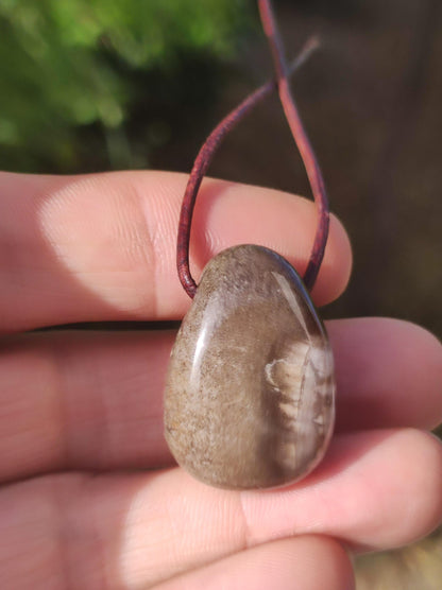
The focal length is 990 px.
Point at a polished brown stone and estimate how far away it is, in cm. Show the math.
Position in the image: (250, 375)
Opposite edges: (245, 487), (252, 245)
Apparent span = √((252 - 245)² + (487 - 245)²) = 242 px
Actual span ≈ 2.9 cm
Depth = focal length · actual span / apparent span = 990 · 2.9 / 242 = 11.9 cm
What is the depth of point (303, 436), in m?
0.119
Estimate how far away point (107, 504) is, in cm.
12.9
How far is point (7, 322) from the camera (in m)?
0.131
